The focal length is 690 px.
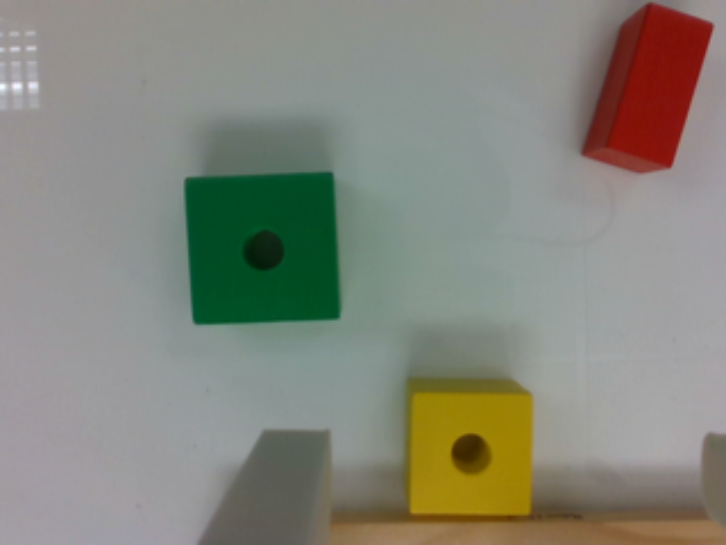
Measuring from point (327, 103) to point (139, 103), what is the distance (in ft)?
0.27

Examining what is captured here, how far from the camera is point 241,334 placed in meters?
0.31

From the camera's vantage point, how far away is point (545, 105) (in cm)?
30.6

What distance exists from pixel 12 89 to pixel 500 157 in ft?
0.70

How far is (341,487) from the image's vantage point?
0.32 m

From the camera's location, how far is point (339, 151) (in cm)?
30.6

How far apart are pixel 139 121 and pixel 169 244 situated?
0.06 meters

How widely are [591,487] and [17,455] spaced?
10.17 inches

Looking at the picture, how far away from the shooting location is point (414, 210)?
0.31 metres

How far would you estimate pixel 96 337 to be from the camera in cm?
31.1

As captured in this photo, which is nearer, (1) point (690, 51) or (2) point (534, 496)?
(1) point (690, 51)

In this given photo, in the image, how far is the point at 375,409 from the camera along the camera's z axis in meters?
0.32

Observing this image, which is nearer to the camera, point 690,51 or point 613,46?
point 690,51

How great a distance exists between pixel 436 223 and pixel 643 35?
111mm

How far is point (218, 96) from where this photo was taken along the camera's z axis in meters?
0.30

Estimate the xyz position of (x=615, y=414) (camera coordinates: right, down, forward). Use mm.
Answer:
(113, 64, 315)

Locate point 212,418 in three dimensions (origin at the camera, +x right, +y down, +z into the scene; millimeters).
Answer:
(-69, 66, 314)

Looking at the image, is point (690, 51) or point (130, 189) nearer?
point (690, 51)

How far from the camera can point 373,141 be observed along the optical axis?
306 mm

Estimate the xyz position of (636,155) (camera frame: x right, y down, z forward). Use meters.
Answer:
(0.109, -0.046, 0.281)

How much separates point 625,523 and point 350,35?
0.791ft
